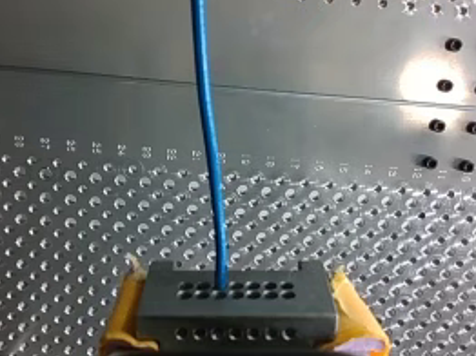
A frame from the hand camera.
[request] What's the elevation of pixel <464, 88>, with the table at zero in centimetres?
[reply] It's 0 cm up.
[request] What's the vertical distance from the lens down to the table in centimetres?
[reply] It's 43 cm up.
